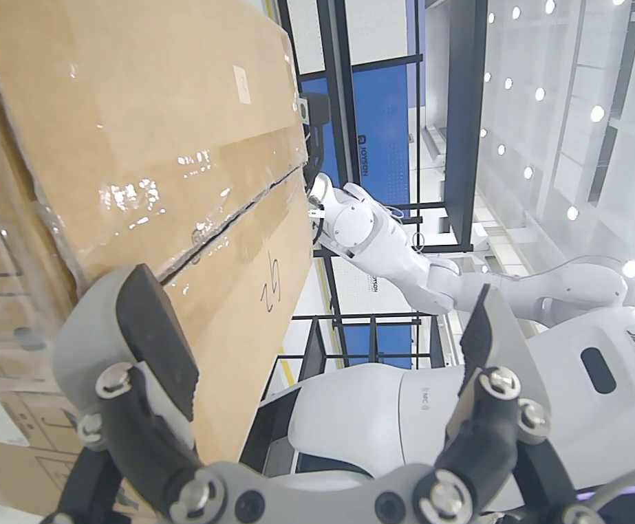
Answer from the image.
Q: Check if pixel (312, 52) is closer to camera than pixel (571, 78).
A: Yes
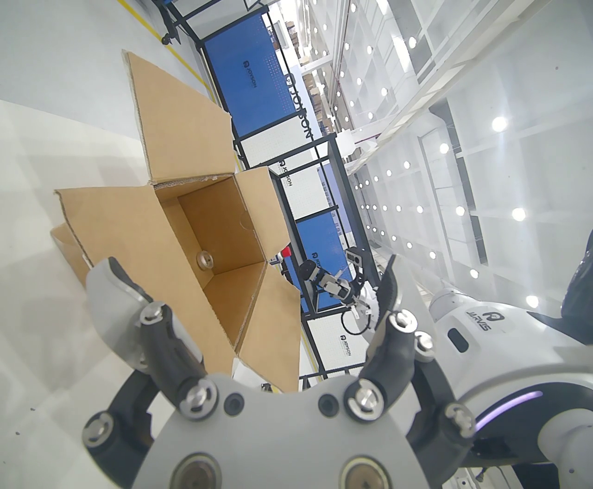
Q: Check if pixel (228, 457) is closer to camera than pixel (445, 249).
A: Yes
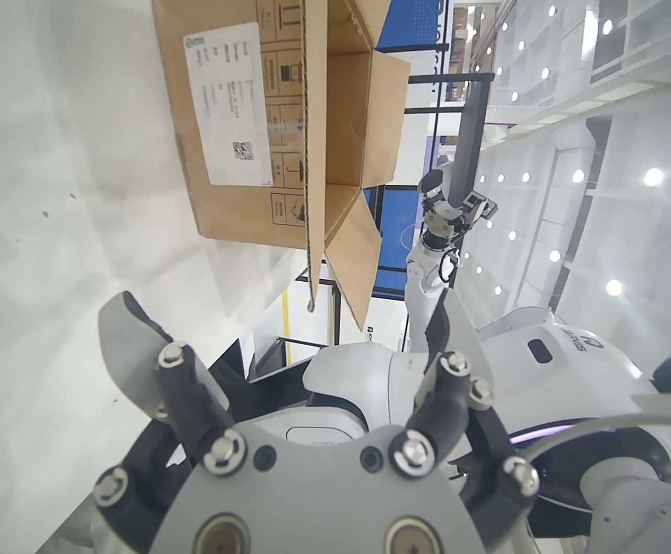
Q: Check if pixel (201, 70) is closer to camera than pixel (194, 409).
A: No
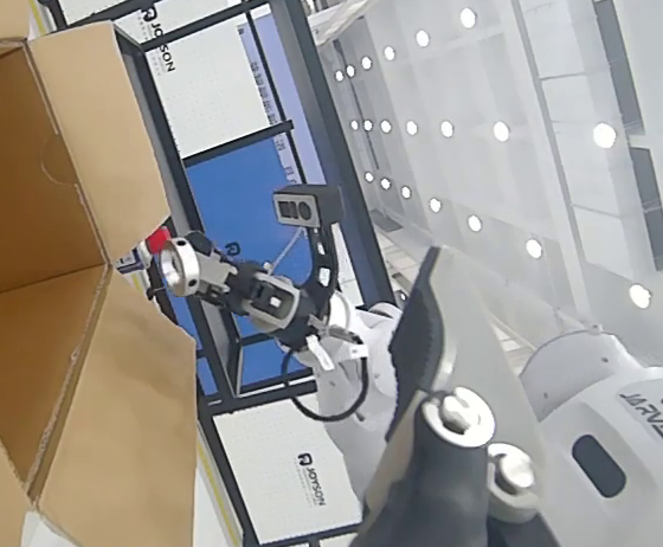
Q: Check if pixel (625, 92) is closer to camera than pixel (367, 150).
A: Yes
